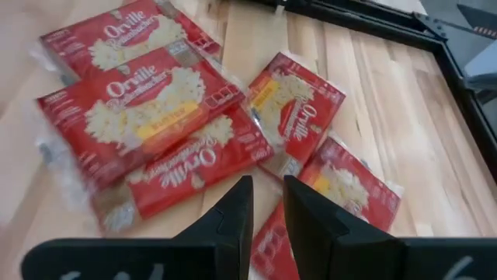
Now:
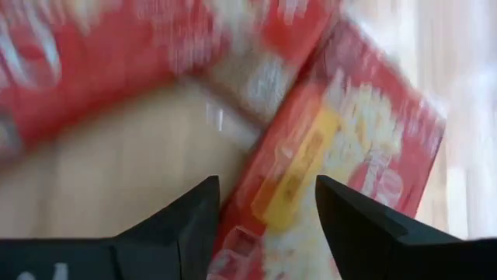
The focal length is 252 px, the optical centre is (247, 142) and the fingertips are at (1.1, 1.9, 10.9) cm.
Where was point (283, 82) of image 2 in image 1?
[297, 169]
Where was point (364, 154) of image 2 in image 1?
[344, 203]
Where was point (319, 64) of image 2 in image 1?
[317, 157]
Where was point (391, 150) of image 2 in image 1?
[361, 203]
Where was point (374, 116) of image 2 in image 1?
[349, 184]
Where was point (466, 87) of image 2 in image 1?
[416, 181]
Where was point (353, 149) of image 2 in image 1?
[338, 200]
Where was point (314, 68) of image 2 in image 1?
[314, 160]
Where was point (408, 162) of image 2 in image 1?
[374, 211]
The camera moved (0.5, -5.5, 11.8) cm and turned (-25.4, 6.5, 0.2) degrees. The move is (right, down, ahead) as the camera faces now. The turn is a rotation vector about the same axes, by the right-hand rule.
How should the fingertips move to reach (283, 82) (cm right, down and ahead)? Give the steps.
Match in image 1: (297, 169)
Lens distortion: small
With the camera's turn undone = (297, 169) rotated by (25.4, -6.5, -0.2) degrees = (269, 54)
Disparity in y = 54 - 82 = -28 px
Pixels from centre = 54 - 142 = -88 px
Depth = (focal length · move down - pixels from centre · move ahead) / disparity = (252 · (-5.5) - (-88) · 11.8) / (-28) = (-1386 - (-1038.4)) / (-28) = -347.6 / (-28) = 12.4 cm
Right of the camera = (x - centre x) · depth / focal length = (283 - 247) · 12.4 / 252 = 1.8 cm
Down from the camera = (y - centre y) · depth / focal length = (82 - 142) · 12.4 / 252 = -3.0 cm
Offset = (right, down, depth) - fingertips = (1.8, -3.0, 12.4) - (1.1, 1.9, 10.9) = (0.7, -4.9, 1.5) cm
Is that point where the fingertips would close? no
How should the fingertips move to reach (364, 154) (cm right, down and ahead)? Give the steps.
Match in image 1: (344, 203)
Lens distortion: small
With the camera's turn undone = (344, 203) rotated by (25.4, -6.5, -0.2) degrees = (312, 89)
Disparity in y = 89 - 154 = -65 px
Pixels from centre = 89 - 142 = -53 px
Depth = (focal length · move down - pixels from centre · move ahead) / disparity = (252 · (-5.5) - (-53) · 11.8) / (-65) = (-1386 - (-625.4)) / (-65) = -760.6 / (-65) = 11.7 cm
Right of the camera = (x - centre x) · depth / focal length = (364 - 247) · 11.7 / 252 = 5.4 cm
Down from the camera = (y - centre y) · depth / focal length = (154 - 142) · 11.7 / 252 = 0.6 cm
Offset = (right, down, depth) - fingertips = (5.4, 0.6, 11.7) - (1.1, 1.9, 10.9) = (4.3, -1.3, 0.8) cm
Is that point where the fingertips would close? maybe
